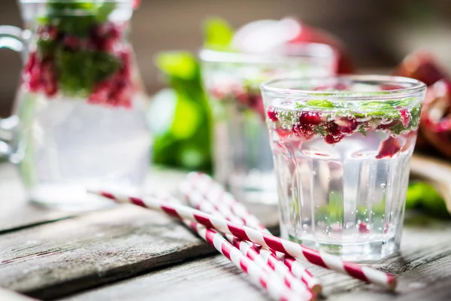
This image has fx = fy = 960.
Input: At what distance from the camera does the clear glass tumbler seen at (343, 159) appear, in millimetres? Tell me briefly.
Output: Somewhere near 506 millimeters.
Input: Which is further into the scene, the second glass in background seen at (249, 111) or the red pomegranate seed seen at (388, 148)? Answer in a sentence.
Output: The second glass in background is the farther one.
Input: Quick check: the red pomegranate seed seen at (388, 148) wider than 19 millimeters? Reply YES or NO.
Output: NO
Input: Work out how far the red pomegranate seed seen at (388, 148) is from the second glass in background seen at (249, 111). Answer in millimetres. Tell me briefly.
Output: Around 169 millimeters, point to point.
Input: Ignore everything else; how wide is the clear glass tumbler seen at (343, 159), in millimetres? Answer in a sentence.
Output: My estimate is 96 millimeters.
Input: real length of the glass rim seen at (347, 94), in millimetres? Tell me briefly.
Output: About 85 millimeters, I think.
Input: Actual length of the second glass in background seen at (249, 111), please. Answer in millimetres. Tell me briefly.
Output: Around 98 millimeters, longest side.
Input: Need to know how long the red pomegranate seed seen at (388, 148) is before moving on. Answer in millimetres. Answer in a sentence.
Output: That's around 15 millimeters.
